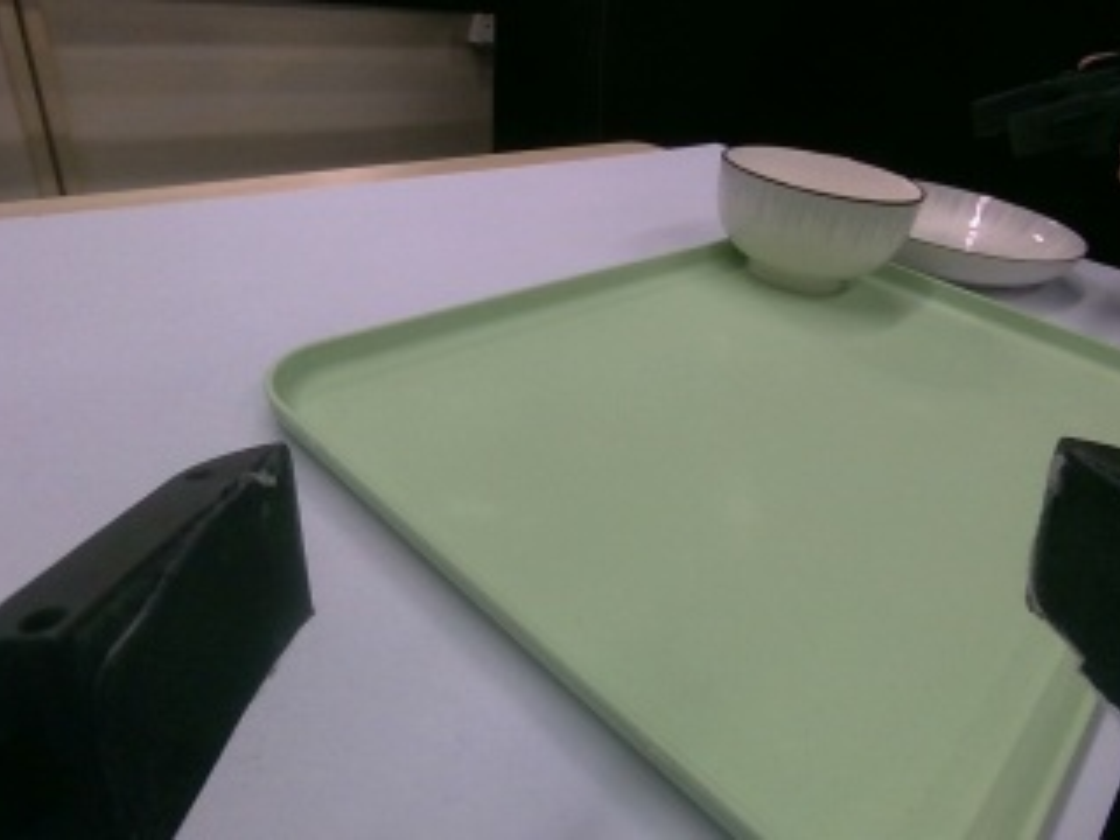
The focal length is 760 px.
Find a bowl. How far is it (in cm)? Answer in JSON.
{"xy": [817, 208], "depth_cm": 38.6}
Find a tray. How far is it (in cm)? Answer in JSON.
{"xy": [712, 467], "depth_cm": 27.4}
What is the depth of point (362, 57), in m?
1.604
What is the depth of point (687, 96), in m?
1.111
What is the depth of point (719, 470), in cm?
27.3
